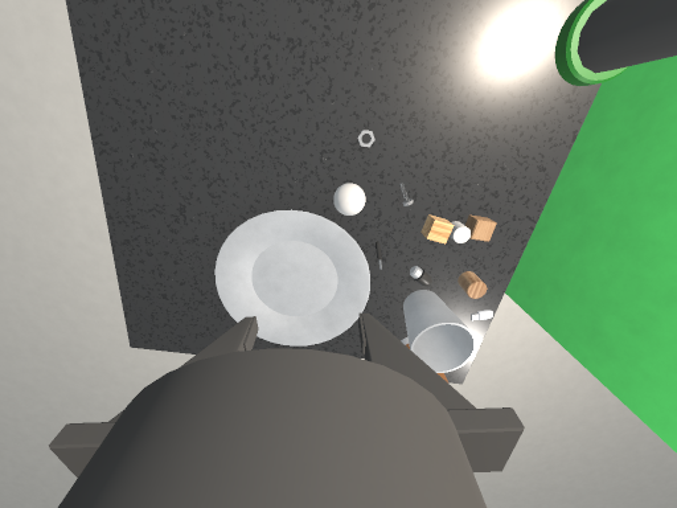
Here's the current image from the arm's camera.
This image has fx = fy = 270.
Not the pixel distance, the real one: how far is the plug seen at (378, 254) from the nut seen at (370, 135)?
a: 11.2 inches
b: 6.6 inches
b: 6.6 inches
Depth of the block seen at (437, 229) from the viewer?
a: 2.3 inches
b: 4.2 inches
c: 7.9 inches
d: 14.8 inches
d: 14.8 inches
From where this photo was taken, how far away is the cylinder seen at (460, 233)?
a: 15.0 inches
b: 53.5 inches
c: 22.9 inches
d: 35.0 inches
a: 15.0 inches
Is it the case that the nut seen at (370, 135) lies farther from the camera than the plate seen at (292, 277)?
a: Yes
b: No
b: No
